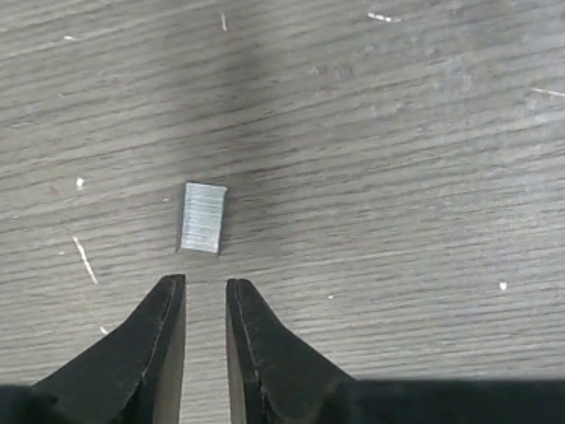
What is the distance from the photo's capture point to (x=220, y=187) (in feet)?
0.556

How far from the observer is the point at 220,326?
18.3 centimetres

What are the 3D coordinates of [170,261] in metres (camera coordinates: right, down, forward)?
(-0.034, 0.015, 0.178)

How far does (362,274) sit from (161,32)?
0.289 ft

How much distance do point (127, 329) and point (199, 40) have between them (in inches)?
3.38

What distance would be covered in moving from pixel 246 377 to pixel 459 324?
4.28 inches

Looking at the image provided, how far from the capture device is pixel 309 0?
0.153 metres

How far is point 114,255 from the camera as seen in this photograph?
178 mm

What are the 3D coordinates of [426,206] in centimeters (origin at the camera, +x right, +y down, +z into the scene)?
(3.9, -0.1, 16.8)

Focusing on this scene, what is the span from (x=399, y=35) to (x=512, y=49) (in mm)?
28

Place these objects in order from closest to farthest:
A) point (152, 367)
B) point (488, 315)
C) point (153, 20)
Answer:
point (152, 367)
point (153, 20)
point (488, 315)

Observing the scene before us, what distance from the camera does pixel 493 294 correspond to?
0.175 meters

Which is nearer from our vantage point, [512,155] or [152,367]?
[152,367]

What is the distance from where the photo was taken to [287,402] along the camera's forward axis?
0.073 meters

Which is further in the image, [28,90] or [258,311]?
[28,90]

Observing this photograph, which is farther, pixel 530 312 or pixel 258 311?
pixel 530 312

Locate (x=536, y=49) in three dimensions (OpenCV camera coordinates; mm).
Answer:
(62, -40, 154)

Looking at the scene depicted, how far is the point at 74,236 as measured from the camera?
6.97 inches

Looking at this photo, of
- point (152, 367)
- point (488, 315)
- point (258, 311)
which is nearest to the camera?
point (152, 367)

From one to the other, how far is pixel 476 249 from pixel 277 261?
0.055 meters

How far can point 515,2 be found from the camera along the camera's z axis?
151 mm

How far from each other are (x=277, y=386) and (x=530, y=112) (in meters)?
0.112

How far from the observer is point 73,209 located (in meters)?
0.174
